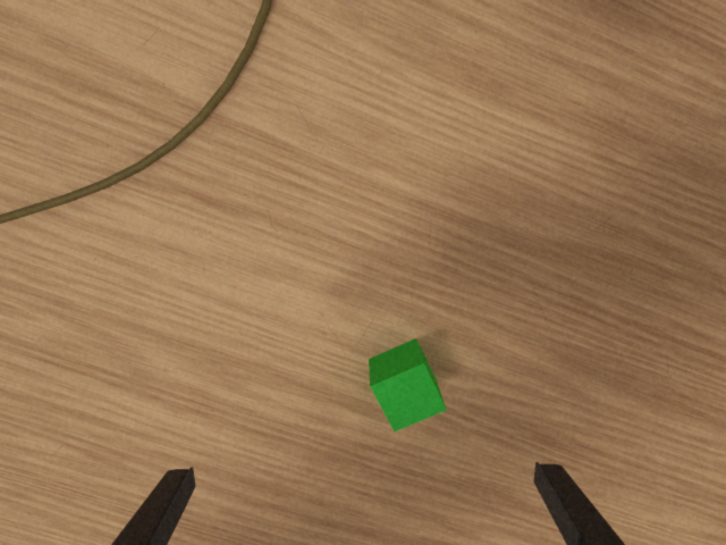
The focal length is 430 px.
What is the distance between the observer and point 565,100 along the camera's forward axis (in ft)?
0.630

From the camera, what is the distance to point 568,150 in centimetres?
19.8

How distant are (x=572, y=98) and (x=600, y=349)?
0.128 meters

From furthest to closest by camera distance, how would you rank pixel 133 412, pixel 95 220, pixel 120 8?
pixel 133 412, pixel 95 220, pixel 120 8

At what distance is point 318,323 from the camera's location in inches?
8.69

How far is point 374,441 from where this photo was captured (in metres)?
0.241

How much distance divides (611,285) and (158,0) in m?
0.248

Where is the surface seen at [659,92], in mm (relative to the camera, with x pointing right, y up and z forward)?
(133, 81, 191)

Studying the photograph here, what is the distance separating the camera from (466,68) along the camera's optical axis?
0.188 meters

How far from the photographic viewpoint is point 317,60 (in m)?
0.187

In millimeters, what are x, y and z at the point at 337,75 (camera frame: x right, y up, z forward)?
(-11, 87, 188)

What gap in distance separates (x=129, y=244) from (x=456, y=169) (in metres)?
0.162

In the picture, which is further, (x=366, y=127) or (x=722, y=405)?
(x=722, y=405)

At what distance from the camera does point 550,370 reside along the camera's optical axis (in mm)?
229

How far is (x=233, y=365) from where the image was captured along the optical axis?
0.744 feet

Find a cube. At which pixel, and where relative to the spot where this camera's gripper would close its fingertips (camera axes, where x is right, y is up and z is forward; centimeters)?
(405, 385), offset (1.9, 0.9, 6.9)

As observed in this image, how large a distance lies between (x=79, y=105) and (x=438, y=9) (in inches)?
6.43

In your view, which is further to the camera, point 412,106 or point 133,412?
point 133,412
